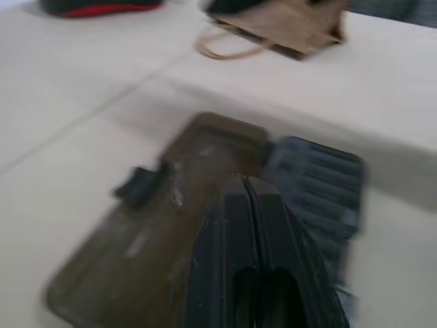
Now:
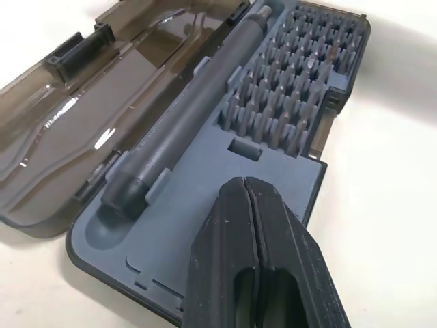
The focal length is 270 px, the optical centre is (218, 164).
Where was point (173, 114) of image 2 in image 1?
hidden
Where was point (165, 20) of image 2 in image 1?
[207, 153]
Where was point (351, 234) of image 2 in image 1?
out of view
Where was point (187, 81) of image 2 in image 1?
hidden
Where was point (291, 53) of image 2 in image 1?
[311, 192]
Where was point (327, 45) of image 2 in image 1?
[336, 183]
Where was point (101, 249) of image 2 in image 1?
out of view
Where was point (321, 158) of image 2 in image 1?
[345, 287]
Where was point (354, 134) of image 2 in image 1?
[366, 263]
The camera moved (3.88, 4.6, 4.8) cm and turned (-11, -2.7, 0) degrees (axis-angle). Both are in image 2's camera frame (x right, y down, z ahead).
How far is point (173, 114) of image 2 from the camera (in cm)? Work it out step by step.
Match in image 1: hidden, so can't triangulate
Depth by eye: about 12.0 cm
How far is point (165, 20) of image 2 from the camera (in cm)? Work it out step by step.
Match in image 1: (207, 153)
Lens distortion: small
Without the rotation = (207, 153) rotated by (11, 2.7, 0) degrees = (220, 100)
Disparity in y = 100 - 20 = 80 px
Pixels from centre = 100 - 164 = -64 px
Depth = (focal length * move down - pixels from centre * move ahead) / disparity = (270 * 4.6 - (-64) * 4.8) / 80 = (1242 - (-307.2)) / 80 = 1549.2 / 80 = 19.4 cm
